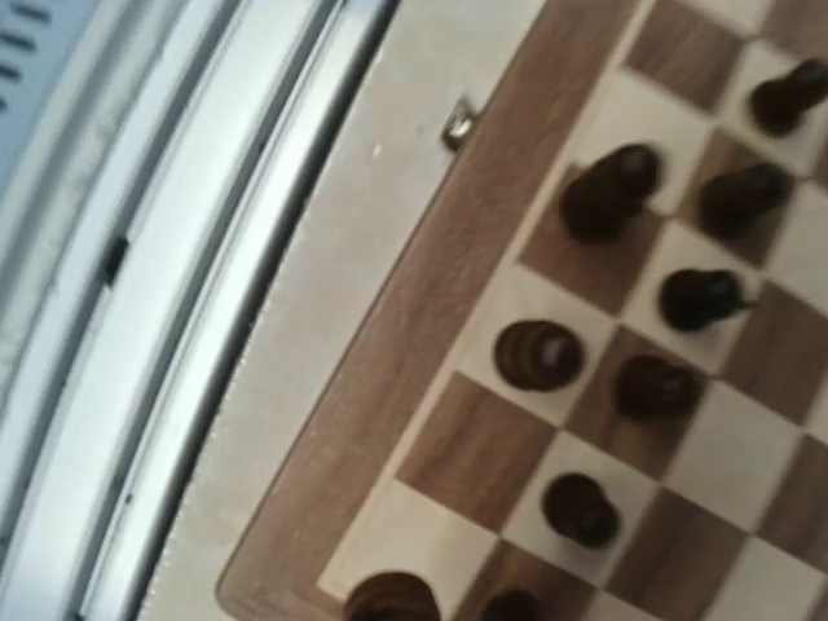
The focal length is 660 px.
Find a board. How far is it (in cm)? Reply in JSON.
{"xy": [418, 471], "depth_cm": 15.8}
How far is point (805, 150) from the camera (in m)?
0.163
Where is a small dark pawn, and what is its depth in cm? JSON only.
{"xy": [578, 511], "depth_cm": 13.7}
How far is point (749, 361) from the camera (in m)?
0.159
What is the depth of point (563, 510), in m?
0.145
